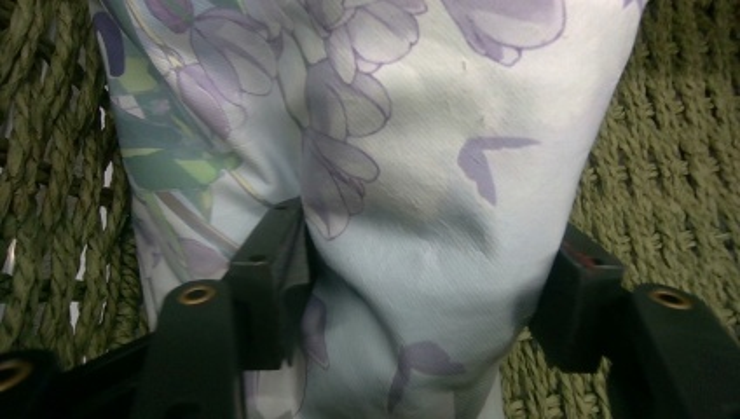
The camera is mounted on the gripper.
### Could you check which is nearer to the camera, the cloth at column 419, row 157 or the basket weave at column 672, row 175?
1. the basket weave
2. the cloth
2

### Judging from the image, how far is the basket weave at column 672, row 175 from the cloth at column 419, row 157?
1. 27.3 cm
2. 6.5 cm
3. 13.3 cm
3

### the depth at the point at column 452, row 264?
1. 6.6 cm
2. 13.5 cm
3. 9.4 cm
1

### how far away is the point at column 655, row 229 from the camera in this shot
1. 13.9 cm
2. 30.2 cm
1

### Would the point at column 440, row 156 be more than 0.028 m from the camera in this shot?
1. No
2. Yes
2

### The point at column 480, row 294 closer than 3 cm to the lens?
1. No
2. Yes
1

